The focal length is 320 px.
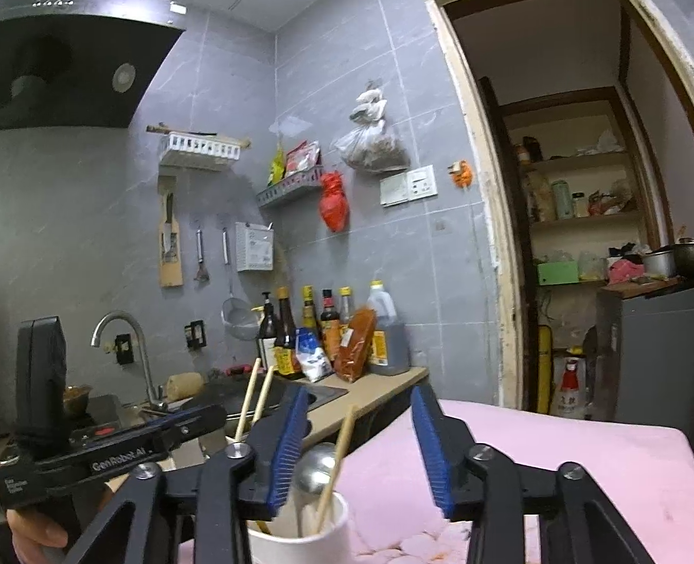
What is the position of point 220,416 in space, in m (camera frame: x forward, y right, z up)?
(0.201, -0.092, -0.095)

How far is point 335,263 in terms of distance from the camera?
103.2 centimetres

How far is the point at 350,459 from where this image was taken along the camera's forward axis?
0.40 metres

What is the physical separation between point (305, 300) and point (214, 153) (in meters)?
0.56

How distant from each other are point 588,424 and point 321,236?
92.7cm

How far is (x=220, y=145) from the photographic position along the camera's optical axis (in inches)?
34.24

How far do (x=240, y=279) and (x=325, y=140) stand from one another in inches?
22.15

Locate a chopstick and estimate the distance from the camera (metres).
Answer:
(337, 460), 0.154 metres

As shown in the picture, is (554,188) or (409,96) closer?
(409,96)

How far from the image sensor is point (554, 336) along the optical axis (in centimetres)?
158.6

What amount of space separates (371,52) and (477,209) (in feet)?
2.24

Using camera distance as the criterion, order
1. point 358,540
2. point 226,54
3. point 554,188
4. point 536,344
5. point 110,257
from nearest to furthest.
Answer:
point 358,540 < point 110,257 < point 226,54 < point 536,344 < point 554,188

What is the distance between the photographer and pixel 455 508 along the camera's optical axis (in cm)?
6.0

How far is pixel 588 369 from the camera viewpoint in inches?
50.31

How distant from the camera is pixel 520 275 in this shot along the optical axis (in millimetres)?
761

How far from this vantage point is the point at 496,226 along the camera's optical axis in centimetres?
72.0

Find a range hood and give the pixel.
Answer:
(49,69)

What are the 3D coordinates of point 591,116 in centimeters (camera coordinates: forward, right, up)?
(139.2, 157.3, 113.6)

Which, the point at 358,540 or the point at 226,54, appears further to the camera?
the point at 226,54
